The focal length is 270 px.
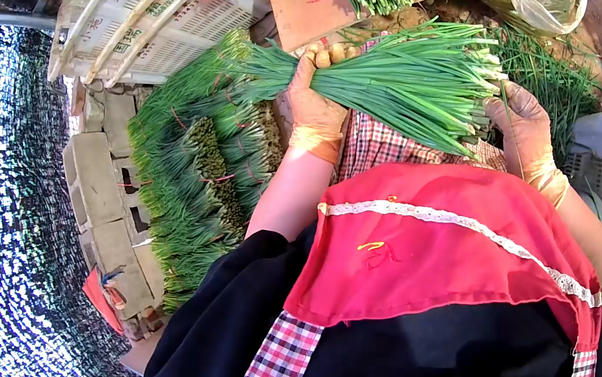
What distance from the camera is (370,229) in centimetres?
16.8

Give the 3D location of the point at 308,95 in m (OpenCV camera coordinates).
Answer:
(0.007, -0.113, 0.312)

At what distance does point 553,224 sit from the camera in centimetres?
13.3

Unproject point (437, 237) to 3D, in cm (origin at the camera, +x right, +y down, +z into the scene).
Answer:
(8.1, 3.1, 14.3)

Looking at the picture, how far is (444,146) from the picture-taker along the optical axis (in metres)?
0.265

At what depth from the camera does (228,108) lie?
2.723 ft

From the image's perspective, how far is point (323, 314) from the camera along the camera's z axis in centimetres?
13.7

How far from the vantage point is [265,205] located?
0.337m

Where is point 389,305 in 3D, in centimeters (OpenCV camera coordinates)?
(4.3, 6.0, 12.1)

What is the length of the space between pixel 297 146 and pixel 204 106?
0.661 m

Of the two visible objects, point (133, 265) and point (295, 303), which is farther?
point (133, 265)

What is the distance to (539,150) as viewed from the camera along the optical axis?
17.7cm

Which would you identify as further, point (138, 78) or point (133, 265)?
point (133, 265)

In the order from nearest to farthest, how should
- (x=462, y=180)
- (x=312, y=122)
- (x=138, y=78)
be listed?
(x=462, y=180)
(x=312, y=122)
(x=138, y=78)

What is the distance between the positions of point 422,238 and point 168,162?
0.975 meters

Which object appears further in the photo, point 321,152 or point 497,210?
point 321,152

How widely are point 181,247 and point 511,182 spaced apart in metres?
1.085

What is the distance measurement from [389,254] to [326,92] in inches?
9.10

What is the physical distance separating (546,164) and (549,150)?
0.054ft

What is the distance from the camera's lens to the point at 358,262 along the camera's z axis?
15.3cm

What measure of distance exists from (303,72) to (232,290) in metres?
0.256

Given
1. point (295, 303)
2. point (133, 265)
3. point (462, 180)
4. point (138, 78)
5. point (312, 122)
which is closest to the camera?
point (295, 303)

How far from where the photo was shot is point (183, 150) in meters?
0.854
